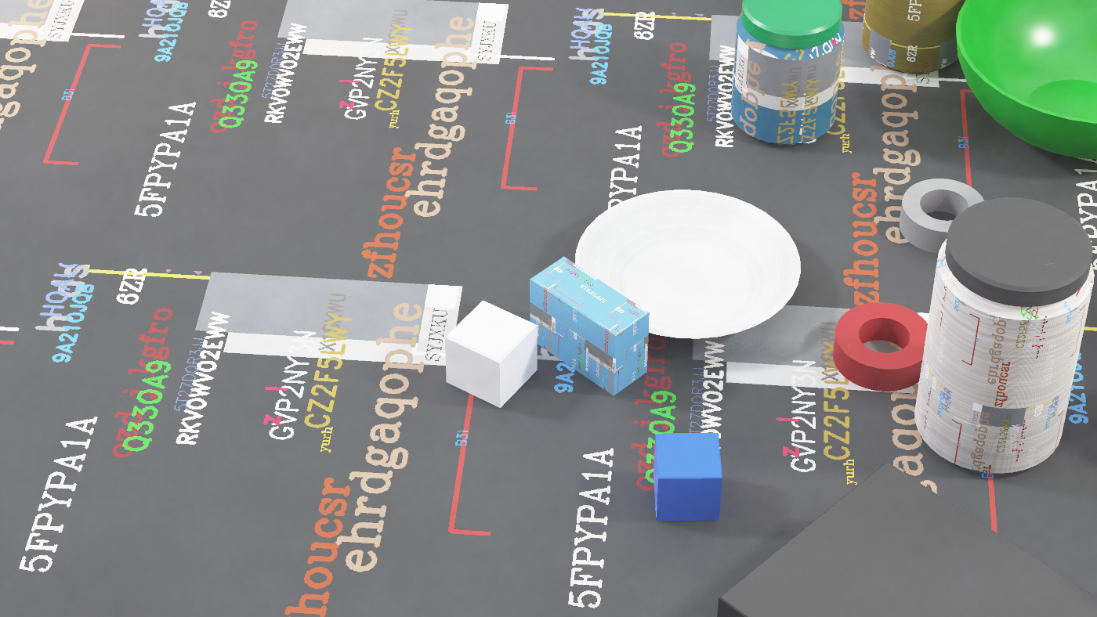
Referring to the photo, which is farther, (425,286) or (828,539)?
(425,286)

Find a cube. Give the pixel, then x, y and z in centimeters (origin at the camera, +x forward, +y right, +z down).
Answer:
(687, 477), at (137.5, 8.0, 9.7)

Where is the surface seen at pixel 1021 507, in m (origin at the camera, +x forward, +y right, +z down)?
(1.409, 0.277, 0.117)

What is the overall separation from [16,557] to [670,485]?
377 millimetres

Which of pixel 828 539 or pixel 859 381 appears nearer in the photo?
pixel 828 539

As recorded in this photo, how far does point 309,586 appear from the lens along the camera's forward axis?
4.468ft

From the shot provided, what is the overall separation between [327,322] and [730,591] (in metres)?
0.361

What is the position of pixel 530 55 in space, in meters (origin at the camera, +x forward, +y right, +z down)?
(1.735, -0.013, -0.183)

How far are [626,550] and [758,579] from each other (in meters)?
0.108

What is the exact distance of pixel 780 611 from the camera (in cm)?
128.3

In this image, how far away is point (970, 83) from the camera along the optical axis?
5.351 ft

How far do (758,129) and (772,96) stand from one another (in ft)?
0.104

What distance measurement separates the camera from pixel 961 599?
1290 mm

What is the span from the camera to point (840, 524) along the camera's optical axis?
1330 millimetres

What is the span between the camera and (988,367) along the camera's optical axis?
1.366 meters

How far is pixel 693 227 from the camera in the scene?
62.20 inches

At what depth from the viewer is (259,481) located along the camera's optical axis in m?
1.422

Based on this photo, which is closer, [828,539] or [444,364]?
[828,539]
